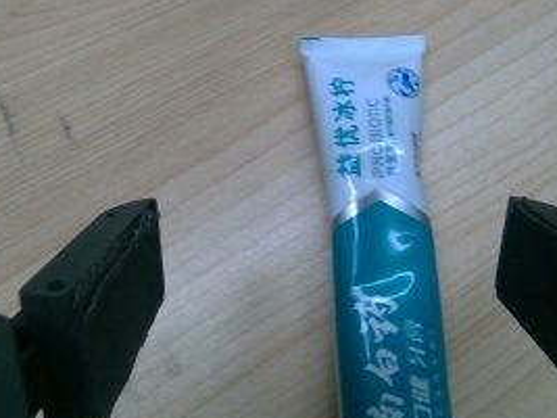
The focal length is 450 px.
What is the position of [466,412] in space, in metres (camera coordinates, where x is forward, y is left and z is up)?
(0.145, -0.060, -0.065)

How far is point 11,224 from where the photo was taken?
0.17 m

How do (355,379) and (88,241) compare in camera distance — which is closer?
(88,241)

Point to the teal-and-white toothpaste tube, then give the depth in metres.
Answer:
[382,262], 0.136 metres

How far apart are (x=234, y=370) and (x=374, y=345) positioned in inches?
2.00

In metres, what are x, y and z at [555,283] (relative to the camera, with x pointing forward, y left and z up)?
(0.082, -0.050, -0.013)

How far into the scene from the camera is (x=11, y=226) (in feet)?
0.56

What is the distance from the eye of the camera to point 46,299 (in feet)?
0.21

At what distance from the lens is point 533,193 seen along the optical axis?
159 mm

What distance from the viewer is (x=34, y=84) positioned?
7.23 inches

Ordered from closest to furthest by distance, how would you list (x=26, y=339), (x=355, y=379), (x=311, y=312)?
(x=26, y=339) < (x=355, y=379) < (x=311, y=312)

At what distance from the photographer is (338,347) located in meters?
0.14

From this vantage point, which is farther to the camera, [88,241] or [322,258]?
[322,258]

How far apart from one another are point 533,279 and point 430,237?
55 millimetres

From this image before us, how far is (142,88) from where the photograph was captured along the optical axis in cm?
17.9

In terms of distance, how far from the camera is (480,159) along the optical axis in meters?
0.16

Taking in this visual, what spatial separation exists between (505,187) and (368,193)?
0.180 ft

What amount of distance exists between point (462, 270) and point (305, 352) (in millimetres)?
60
